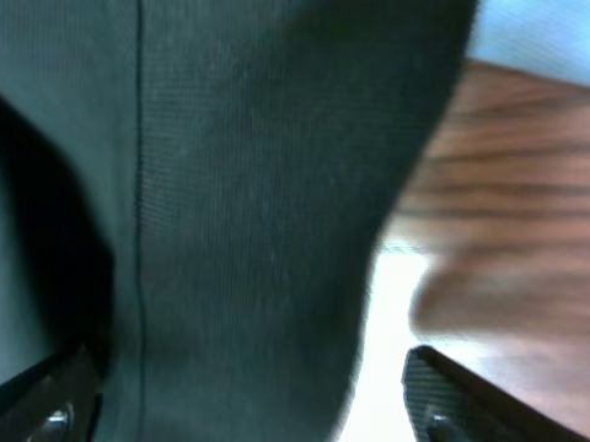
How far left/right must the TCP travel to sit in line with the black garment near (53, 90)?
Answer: Left 0.040m
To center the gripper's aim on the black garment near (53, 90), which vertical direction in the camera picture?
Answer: Up
